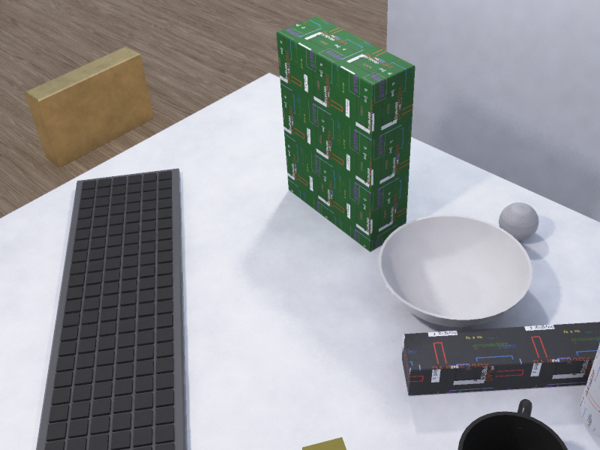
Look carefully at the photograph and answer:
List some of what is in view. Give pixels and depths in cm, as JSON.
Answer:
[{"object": "bowl", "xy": [454, 269], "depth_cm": 79.0}, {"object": "keyboard", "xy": [120, 321], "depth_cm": 74.1}]

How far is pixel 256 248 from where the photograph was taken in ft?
2.751

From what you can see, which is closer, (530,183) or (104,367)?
(104,367)

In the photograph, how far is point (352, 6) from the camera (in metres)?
3.453

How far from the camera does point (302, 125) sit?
2.690ft

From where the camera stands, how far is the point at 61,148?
254.8 cm

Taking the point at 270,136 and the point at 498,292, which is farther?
the point at 270,136

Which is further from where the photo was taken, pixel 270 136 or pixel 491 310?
pixel 270 136

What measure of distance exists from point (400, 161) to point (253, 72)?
2.341 metres

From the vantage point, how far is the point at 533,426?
54.7cm

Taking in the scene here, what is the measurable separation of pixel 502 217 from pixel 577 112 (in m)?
0.430

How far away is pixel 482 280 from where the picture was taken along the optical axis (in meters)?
0.776

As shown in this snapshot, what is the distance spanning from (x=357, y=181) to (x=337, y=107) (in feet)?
0.271

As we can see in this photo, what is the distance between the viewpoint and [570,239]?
0.823m

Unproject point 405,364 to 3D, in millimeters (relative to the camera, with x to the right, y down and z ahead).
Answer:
(98, 130, 683)

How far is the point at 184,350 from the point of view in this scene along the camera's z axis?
720 mm

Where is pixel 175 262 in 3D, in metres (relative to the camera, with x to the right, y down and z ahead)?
(-0.137, 0.042, 0.807)

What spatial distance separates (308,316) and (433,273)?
14.4 cm
